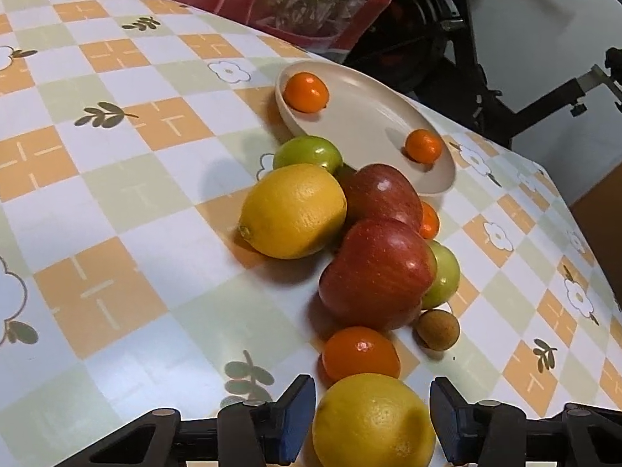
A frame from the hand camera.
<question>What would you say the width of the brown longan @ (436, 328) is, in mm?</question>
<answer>30 millimeters</answer>
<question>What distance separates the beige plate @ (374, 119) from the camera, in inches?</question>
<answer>16.1 inches</answer>
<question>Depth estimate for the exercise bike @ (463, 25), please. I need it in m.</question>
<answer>1.122 meters</answer>
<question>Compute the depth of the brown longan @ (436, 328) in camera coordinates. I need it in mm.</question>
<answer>265 millimeters</answer>
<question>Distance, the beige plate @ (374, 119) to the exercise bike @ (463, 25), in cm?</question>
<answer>102.5 centimeters</answer>
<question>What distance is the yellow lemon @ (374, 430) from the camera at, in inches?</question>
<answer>5.9 inches</answer>
